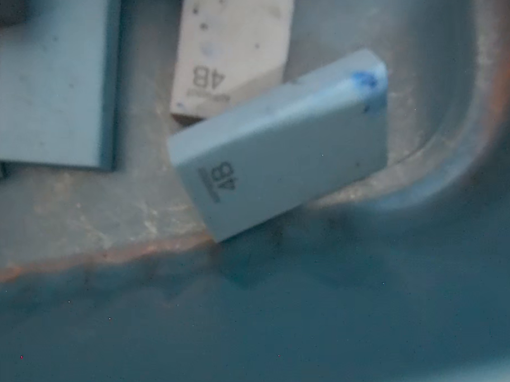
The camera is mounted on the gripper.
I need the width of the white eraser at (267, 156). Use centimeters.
2.4
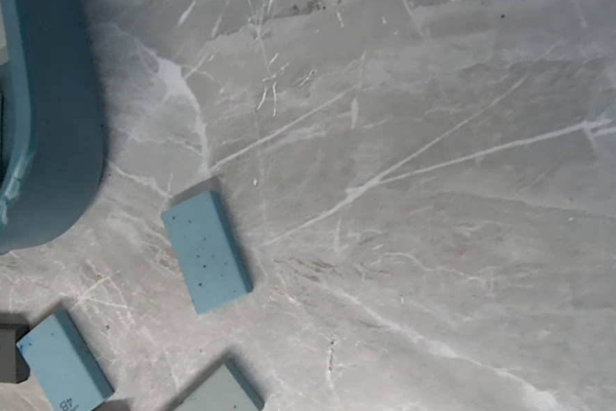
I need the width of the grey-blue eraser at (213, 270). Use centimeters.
2.5
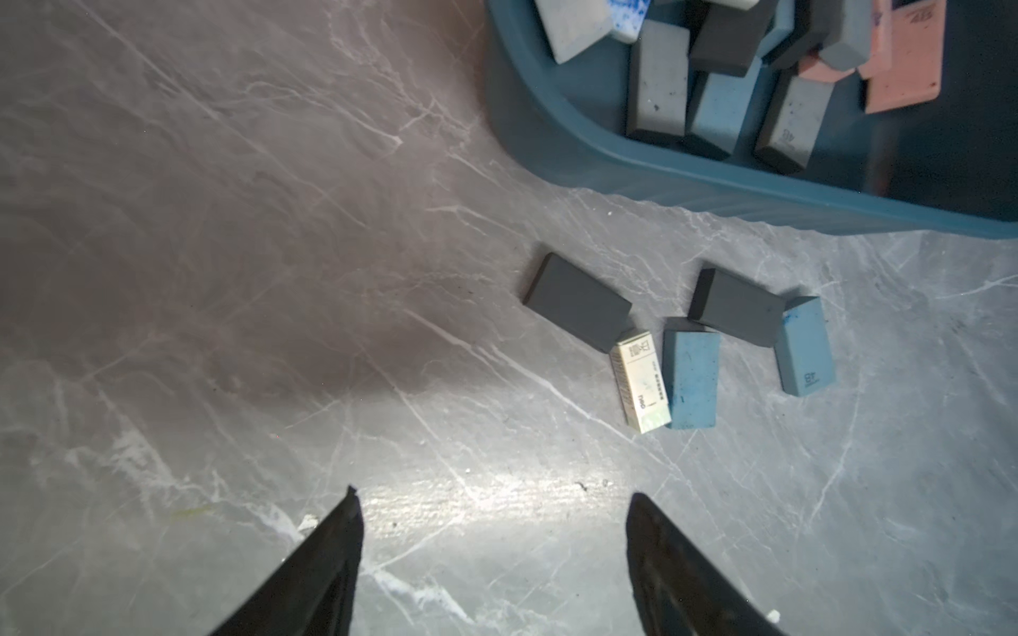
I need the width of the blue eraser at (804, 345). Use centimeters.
2.8
